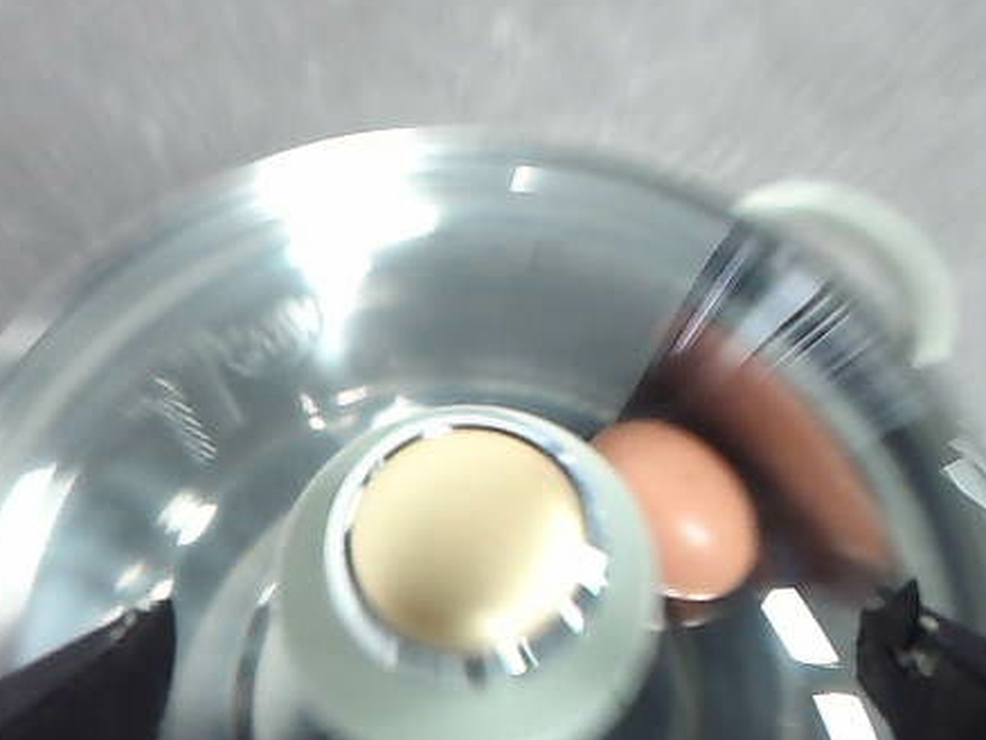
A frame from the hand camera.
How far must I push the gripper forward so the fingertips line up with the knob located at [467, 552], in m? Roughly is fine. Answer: 0.04
